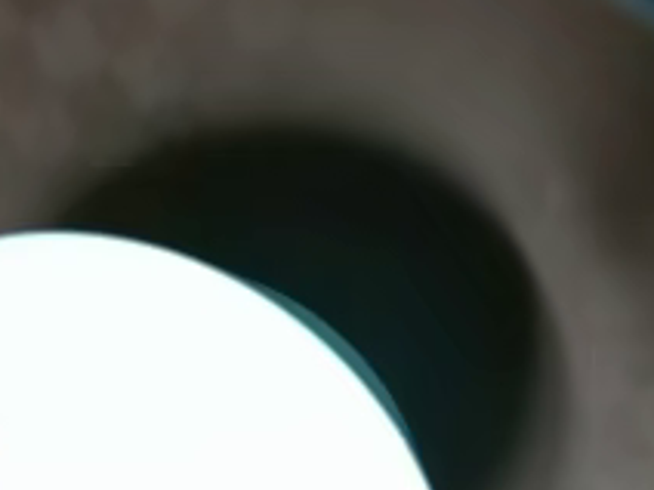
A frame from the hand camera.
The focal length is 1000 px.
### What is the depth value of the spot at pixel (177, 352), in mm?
The depth is 195 mm.

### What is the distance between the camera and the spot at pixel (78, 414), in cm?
Depth: 20.3 cm.

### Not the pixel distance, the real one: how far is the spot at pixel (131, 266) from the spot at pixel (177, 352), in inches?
My estimate is 1.9 in.

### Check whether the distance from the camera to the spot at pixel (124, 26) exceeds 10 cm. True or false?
True

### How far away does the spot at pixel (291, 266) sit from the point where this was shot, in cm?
19.3 cm from the camera.

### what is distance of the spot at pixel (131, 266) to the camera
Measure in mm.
It's roughly 152 mm from the lens.

